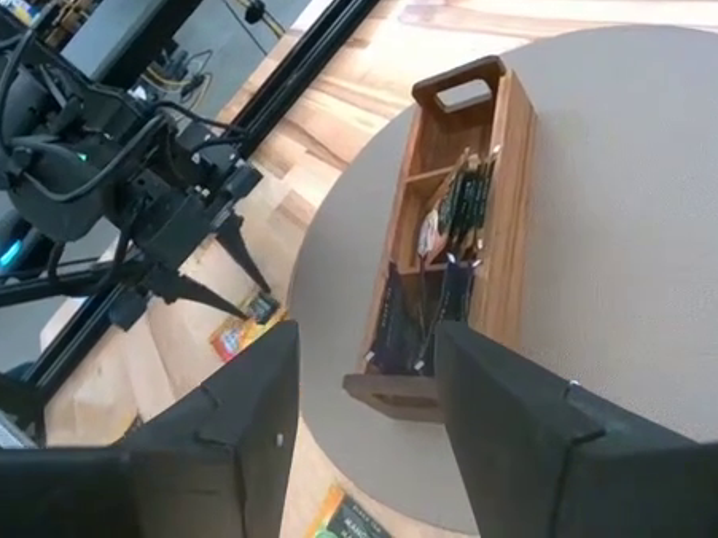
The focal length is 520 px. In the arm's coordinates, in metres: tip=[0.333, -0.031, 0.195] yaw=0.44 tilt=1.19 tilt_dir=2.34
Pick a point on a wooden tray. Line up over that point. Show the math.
Wooden tray: pixel (464, 134)
Going straight down, the gripper lands at: (635, 530)
Error right in the image ≈ -0.019 m
Error up in the image ≈ 0.288 m
Image right, in the arm's axes = (cos(yaw), sin(yaw)) = (cos(0.44), sin(0.44)) = (0.905, 0.426)
Image up, in the arm's axes = (-sin(yaw), cos(yaw)) = (-0.426, 0.905)
Move = error right × image right + error up × image up = -0.019 × (0.905, 0.426) + 0.288 × (-0.426, 0.905) = (-0.140, 0.253) m
Target = tip + move = (0.333, -0.031) + (-0.140, 0.253) = (0.193, 0.222) m
Distance to move = √((-0.140)² + 0.253²) = 0.289 m
Lined up before the move (within 0.02 m)? 0.289 ≥ 0.02, so no
